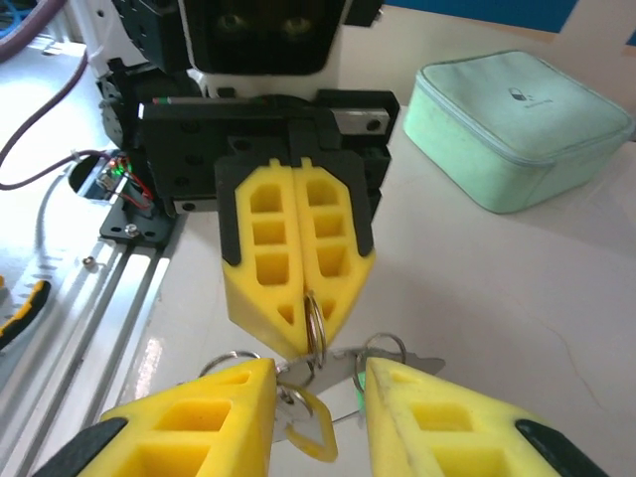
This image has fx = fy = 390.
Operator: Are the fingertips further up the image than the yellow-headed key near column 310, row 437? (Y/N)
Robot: Y.
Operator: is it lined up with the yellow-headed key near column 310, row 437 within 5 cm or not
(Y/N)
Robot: Y.
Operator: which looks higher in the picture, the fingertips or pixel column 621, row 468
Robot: The fingertips.
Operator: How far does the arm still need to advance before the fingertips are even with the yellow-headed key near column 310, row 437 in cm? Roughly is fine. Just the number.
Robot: 1
